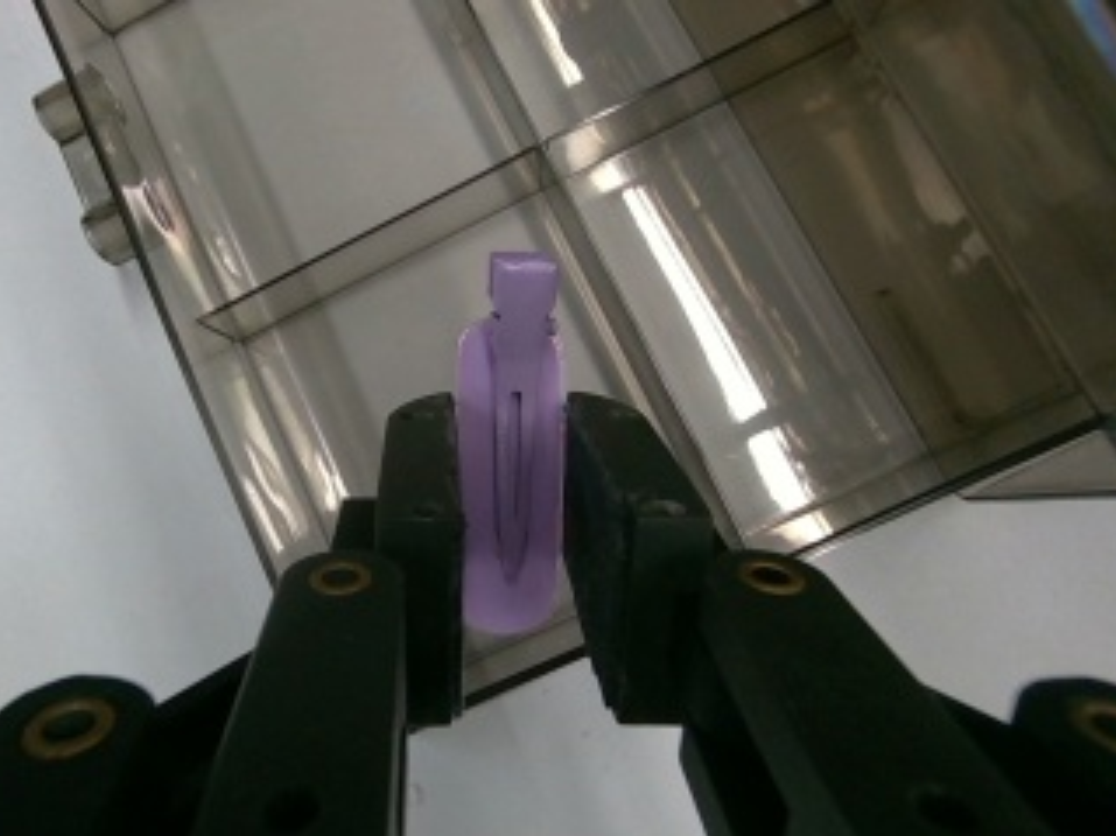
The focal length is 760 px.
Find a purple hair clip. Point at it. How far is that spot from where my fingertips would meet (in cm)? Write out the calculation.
Where the fingertips would meet: at (510, 463), depth ≈ 11.2 cm
Purple hair clip: at (509, 459), depth ≈ 9.2 cm
Ahead = object depth − fingertip depth = 9.2 − 11.2 = -2.0 cm
Right of the fingertips ≈ -0.2 cm
Down from the fingertips ≈ -0.2 cm
Total distance = √(ahead² + right² + down²) = √((-2.0)² + (-0.2)² + (-0.2)²) = 2.0 cm
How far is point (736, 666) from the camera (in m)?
0.06
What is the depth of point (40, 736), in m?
0.06
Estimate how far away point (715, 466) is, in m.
0.13
